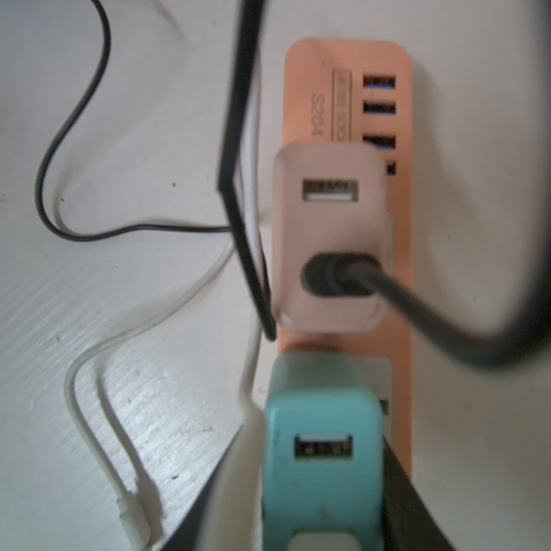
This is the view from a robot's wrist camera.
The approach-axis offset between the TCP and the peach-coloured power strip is 0.072 m.
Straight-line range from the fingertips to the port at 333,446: 0.031 m.
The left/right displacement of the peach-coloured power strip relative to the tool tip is 0.016 m to the right.
